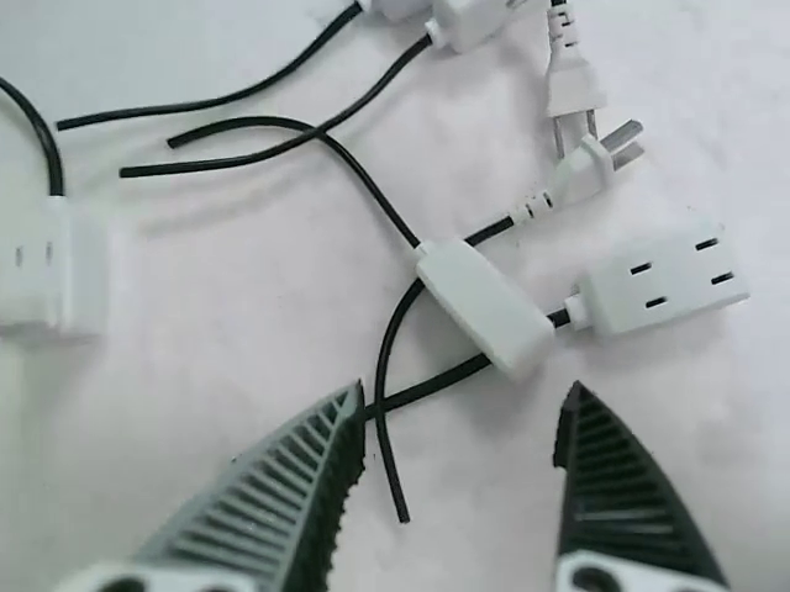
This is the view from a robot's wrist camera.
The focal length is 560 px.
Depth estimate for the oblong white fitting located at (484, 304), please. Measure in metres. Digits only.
0.19
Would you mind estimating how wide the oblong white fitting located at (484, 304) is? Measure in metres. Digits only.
0.02
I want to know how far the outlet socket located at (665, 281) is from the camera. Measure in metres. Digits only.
0.18
